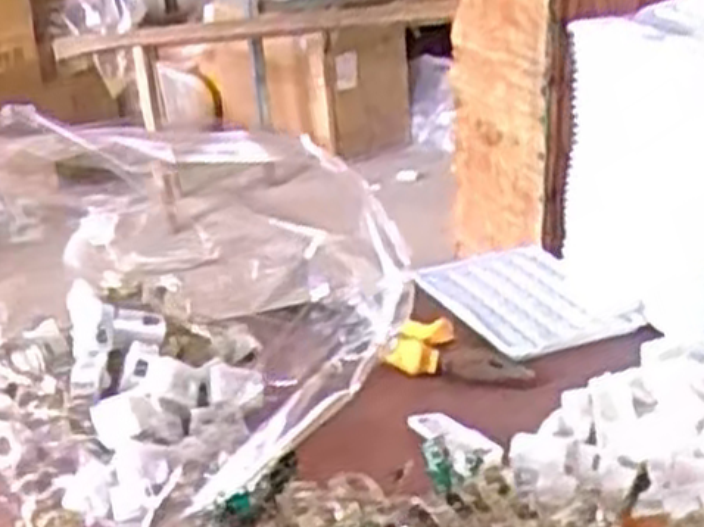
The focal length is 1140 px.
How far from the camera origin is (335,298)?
1.534ft

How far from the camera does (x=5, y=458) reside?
0.510 metres

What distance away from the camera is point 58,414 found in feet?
1.781

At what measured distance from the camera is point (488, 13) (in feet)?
4.796

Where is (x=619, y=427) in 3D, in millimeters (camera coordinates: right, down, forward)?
(125, 77, 537)

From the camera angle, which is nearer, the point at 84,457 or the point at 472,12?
the point at 84,457

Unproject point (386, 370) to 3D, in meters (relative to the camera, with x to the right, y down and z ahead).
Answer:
(0.018, 0.056, 0.594)

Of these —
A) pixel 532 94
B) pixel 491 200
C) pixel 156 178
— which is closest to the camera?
pixel 156 178

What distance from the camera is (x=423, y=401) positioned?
595mm

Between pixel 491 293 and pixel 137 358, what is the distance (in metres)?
0.275

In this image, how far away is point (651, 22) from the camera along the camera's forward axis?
68.1 cm

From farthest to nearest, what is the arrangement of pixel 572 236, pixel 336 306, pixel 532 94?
1. pixel 532 94
2. pixel 572 236
3. pixel 336 306

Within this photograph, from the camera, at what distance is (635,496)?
50.8 centimetres

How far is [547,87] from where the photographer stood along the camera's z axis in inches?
52.77

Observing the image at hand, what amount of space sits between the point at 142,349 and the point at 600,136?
30.4 centimetres

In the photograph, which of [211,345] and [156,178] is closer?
[156,178]

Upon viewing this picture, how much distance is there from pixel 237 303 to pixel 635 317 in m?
0.235

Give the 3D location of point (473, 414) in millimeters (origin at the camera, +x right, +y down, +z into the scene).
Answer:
(64, 80, 604)

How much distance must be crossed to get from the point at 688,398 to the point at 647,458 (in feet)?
0.165

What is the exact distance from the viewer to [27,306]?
0.629 metres

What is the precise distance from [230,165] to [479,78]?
102.1 cm

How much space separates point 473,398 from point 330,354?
0.592 ft

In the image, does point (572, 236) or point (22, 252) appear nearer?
point (22, 252)
